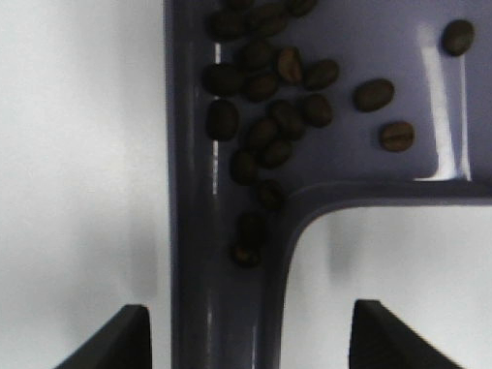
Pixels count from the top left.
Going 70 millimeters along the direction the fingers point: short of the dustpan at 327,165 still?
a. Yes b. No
b

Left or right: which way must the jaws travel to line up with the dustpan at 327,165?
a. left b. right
b

